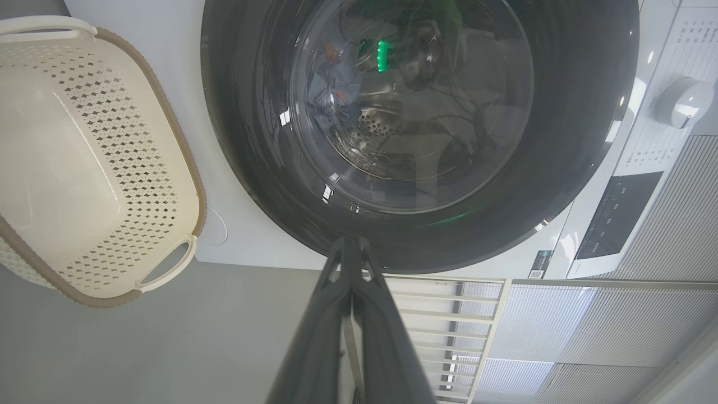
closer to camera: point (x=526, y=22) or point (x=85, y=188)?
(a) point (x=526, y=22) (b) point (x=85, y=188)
(a)
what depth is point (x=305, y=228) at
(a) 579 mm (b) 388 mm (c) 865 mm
(b)
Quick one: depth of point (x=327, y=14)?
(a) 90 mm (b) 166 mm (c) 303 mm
(c)
